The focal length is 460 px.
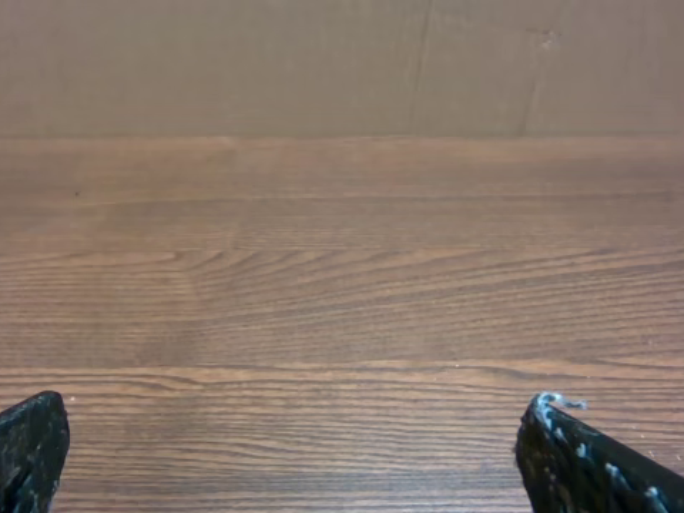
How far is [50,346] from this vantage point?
28.1 centimetres

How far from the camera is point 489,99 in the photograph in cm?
59.3

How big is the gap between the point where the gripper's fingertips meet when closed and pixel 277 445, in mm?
162

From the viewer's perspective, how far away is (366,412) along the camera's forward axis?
0.859ft

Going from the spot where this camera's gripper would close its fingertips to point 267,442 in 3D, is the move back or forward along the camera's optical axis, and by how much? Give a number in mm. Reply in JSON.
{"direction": "forward", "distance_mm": 147}

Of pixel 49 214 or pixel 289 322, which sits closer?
pixel 289 322

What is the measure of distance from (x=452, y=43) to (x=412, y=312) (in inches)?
14.60

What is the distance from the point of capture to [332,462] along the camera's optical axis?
235 millimetres

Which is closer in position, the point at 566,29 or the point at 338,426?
the point at 338,426

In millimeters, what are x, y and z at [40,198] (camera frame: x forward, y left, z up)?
(432, 299, 57)

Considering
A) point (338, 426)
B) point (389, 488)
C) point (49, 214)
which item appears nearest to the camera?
point (389, 488)

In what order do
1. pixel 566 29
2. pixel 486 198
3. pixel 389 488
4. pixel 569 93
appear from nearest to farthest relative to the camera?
pixel 389 488 → pixel 486 198 → pixel 566 29 → pixel 569 93

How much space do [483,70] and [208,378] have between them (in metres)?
0.49

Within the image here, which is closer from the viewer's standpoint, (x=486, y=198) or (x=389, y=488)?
(x=389, y=488)

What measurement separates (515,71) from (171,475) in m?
0.57

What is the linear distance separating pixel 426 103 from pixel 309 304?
0.36 m

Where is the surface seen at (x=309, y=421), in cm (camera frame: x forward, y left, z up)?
(25.4, 1.8, -9.1)

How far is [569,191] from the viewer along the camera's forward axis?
0.50 m

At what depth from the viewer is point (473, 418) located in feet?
0.87

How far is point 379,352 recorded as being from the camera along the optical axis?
0.980 feet

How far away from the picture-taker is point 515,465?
24.3cm

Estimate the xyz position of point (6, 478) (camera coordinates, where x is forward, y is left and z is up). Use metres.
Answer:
(0.071, 0.056, -0.037)

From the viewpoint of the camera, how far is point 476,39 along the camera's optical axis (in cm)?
55.2

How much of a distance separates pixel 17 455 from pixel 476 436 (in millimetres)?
231

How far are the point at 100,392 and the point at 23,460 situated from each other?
0.21 metres

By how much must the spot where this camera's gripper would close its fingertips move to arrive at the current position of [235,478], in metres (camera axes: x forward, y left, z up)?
(0.130, 0.043, -0.076)

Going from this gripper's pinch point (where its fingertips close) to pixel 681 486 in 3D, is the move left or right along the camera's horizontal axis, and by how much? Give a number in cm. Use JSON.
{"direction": "right", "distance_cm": 5.5}
